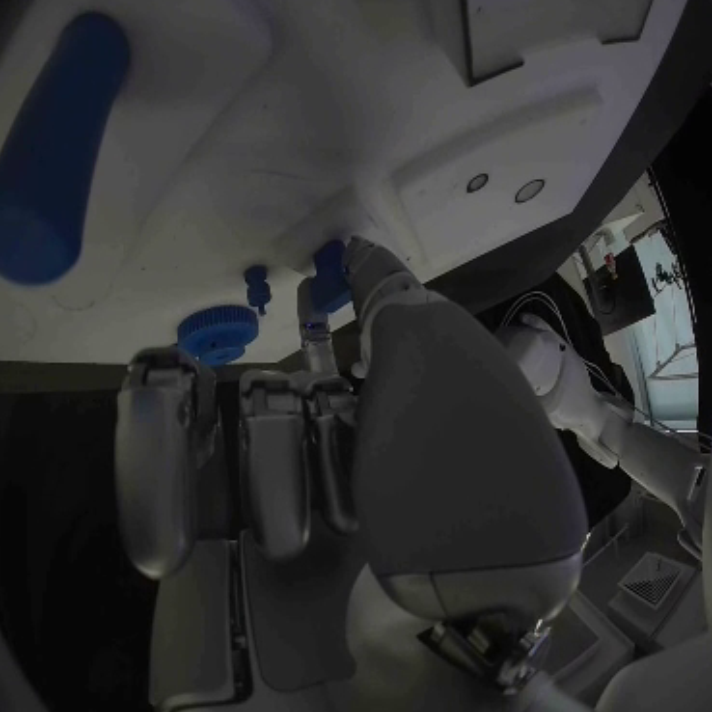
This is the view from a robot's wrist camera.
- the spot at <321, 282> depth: 13 centimetres
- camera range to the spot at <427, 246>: 17 centimetres
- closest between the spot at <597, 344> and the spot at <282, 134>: The spot at <282, 134>
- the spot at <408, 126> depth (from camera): 8 centimetres
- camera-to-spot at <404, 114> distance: 8 centimetres
